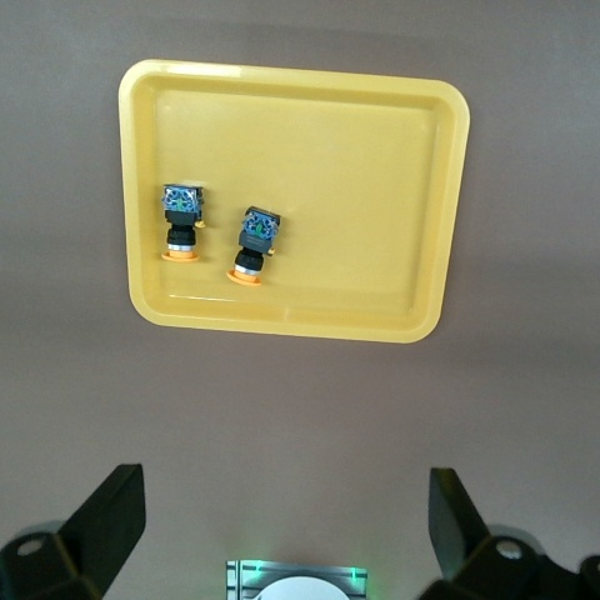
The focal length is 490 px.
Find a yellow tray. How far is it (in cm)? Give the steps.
Pixel: (355, 156)
Edge pixels: (124, 190), (455, 213)
Size in pixels = √((455 − 124)² + (213 − 190)²) = 332 px
True size ≈ 33.3 cm
Depth = focal length × true size ÷ size in pixels = 490 × 33.3 ÷ 332 = 49.1 cm
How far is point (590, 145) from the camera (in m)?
0.485
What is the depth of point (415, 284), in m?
0.536
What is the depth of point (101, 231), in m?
0.522
